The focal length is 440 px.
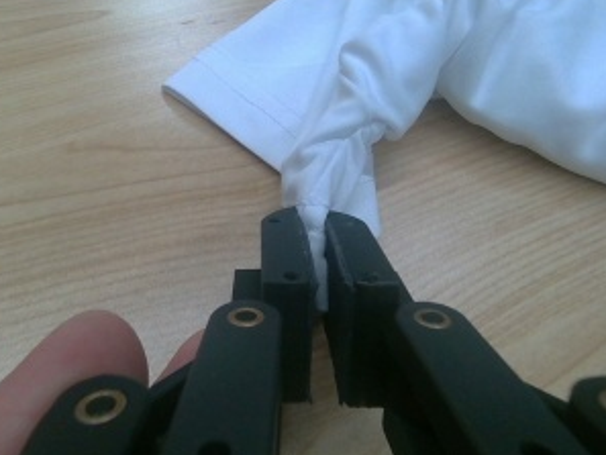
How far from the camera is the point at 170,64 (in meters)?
0.14

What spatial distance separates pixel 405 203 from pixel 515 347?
4.7 centimetres

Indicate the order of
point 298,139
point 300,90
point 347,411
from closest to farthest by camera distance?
1. point 347,411
2. point 298,139
3. point 300,90

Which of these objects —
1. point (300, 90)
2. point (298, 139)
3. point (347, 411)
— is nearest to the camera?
point (347, 411)

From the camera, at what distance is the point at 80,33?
0.474 ft

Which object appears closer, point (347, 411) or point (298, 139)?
point (347, 411)

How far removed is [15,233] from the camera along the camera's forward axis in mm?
107

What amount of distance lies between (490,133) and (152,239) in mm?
112

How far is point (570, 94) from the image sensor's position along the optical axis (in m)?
0.12

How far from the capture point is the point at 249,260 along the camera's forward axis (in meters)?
0.11

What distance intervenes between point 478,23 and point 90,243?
127 millimetres

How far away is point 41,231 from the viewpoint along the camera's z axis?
0.355 feet

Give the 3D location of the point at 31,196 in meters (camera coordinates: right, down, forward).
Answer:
(-0.072, -0.008, 0.112)

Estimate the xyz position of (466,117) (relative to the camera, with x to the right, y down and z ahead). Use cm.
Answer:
(5.2, -3.5, 14.5)

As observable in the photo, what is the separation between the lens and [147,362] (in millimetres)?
85

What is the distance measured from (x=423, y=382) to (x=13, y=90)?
14.0 centimetres

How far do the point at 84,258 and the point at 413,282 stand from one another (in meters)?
0.08

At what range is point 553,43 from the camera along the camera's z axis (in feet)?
0.42

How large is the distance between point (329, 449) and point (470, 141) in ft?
0.34

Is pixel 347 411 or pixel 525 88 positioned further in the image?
pixel 525 88

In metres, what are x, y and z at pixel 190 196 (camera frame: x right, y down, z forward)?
(-0.031, -0.008, 0.120)

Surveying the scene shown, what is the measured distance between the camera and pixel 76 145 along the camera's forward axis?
0.12 meters

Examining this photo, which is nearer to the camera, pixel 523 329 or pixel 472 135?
pixel 523 329
